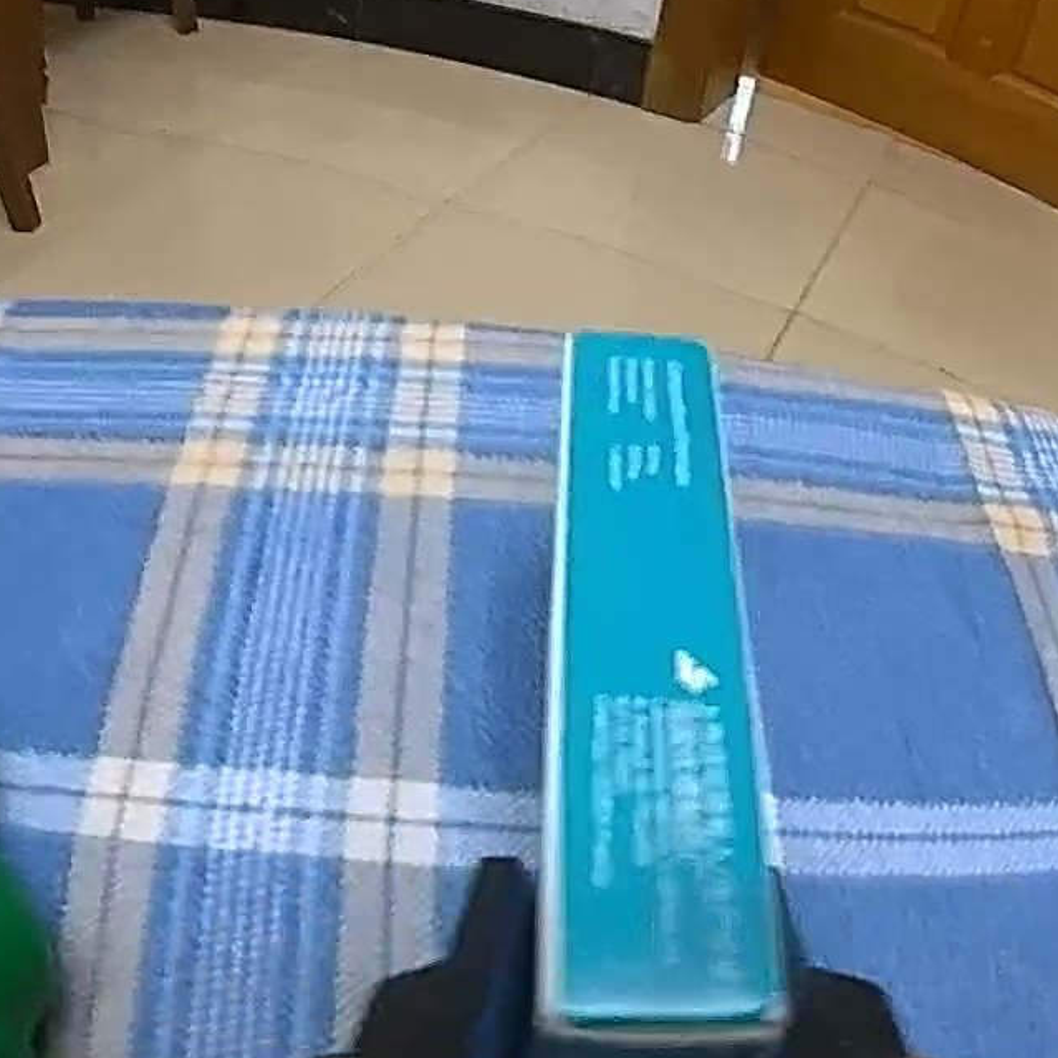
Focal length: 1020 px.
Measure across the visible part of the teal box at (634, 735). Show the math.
Real size ≈ 1.9 cm
Opposite edges: (547, 735), (757, 735)
Size in the image = 757 − 547 = 210 px
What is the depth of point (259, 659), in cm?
14.5
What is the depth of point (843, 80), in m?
1.67
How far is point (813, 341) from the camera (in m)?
1.21
